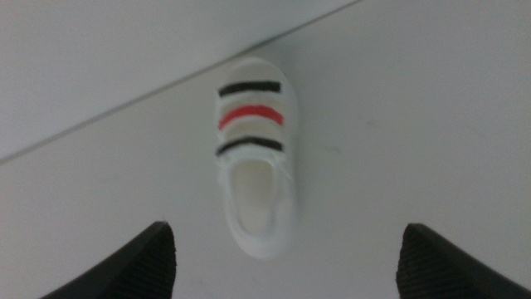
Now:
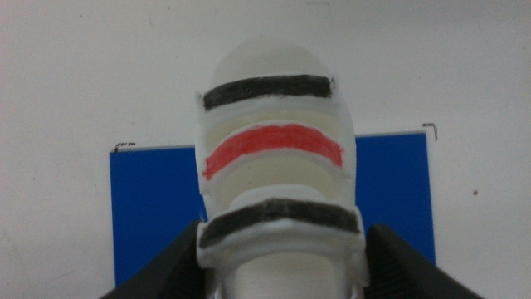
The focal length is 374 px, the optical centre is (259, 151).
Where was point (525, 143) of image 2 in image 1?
out of view
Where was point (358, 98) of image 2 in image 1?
out of view
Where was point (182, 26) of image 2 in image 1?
out of view
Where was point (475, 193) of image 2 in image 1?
out of view
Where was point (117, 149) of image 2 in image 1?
out of view
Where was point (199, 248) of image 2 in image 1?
on the gripper
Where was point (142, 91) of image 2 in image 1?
out of view
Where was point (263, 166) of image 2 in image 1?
moved
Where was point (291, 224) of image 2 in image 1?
moved
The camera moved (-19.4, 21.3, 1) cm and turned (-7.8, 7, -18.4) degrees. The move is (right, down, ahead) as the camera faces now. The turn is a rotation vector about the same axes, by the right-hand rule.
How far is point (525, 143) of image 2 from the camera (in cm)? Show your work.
In image 1: out of view, so can't triangulate
Depth by eye ≈ 22.6 cm
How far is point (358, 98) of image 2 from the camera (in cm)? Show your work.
In image 1: out of view, so can't triangulate
Depth by eye ≈ 22.8 cm
